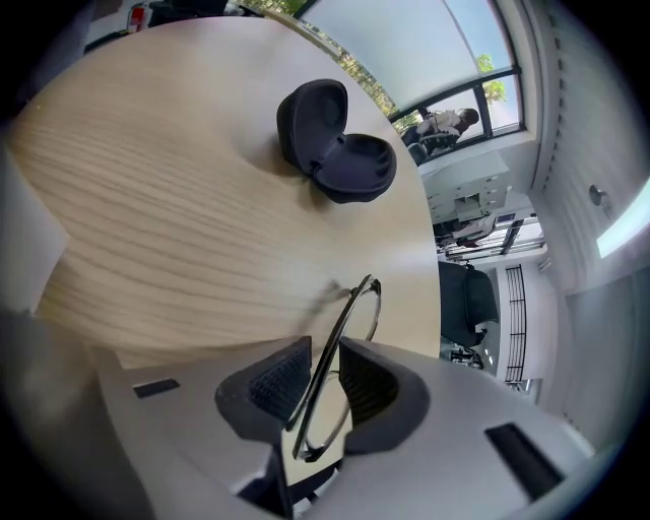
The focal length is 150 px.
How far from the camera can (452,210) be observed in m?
1.989

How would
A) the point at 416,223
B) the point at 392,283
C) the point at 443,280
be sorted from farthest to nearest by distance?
the point at 443,280 > the point at 416,223 > the point at 392,283

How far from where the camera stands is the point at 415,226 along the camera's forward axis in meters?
0.393

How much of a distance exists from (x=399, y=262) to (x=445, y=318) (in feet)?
1.840

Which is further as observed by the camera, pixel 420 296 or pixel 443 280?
pixel 443 280

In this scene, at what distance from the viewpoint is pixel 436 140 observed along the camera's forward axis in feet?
3.715

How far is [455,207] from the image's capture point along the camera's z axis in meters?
1.904

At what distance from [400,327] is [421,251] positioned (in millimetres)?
264

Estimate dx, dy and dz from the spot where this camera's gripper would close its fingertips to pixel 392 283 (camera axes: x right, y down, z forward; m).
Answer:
(0.120, -0.021, 0.130)

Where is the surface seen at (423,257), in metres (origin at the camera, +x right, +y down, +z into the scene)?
(0.290, -0.020, 0.401)

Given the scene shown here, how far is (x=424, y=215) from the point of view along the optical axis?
0.517 m

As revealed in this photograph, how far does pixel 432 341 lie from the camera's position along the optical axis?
1.318ft

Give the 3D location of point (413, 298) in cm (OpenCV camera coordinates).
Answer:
(19.8, 7.4, 30.3)

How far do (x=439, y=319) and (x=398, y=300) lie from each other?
43.0 centimetres

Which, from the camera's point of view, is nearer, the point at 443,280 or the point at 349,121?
the point at 349,121

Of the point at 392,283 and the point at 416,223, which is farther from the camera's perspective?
the point at 416,223

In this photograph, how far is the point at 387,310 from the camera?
0.707 feet

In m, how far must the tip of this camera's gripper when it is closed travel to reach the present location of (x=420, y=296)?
0.345

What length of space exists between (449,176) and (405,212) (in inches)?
90.38

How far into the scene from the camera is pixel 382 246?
0.745ft

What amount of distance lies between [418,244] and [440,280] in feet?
1.644

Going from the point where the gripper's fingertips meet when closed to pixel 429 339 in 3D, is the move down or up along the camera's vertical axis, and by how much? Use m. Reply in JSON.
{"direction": "down", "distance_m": 0.171}

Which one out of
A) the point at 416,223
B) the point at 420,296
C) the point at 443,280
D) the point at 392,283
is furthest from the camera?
the point at 443,280

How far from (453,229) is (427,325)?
130.31 inches

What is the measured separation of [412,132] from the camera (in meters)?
1.184

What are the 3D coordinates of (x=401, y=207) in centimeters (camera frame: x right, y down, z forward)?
(18.7, -13.5, 33.1)
